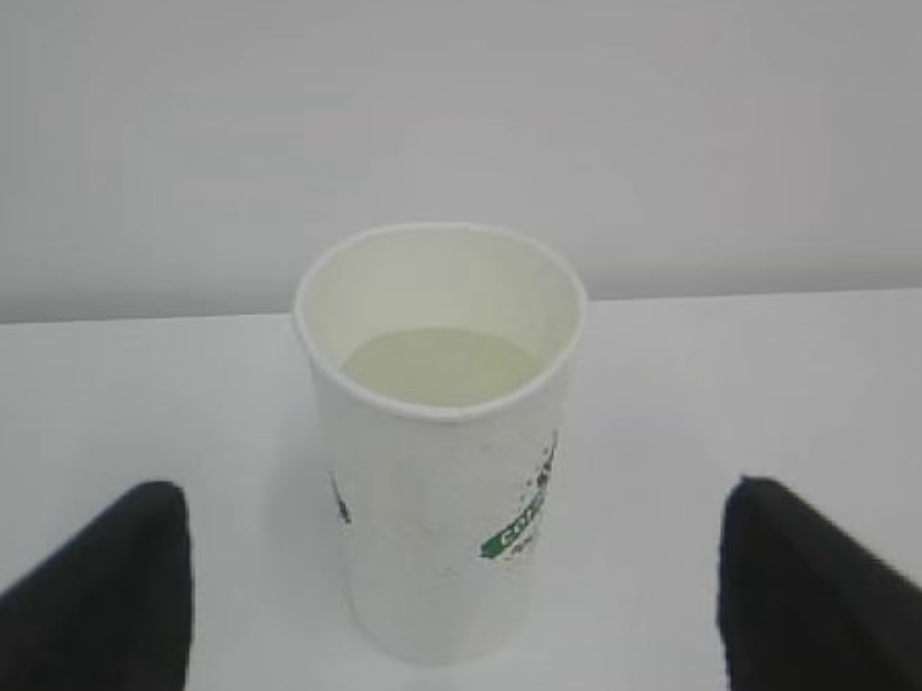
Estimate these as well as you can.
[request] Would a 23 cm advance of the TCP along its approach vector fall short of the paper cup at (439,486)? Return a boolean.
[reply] False
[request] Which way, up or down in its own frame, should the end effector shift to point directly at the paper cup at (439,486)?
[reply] Down
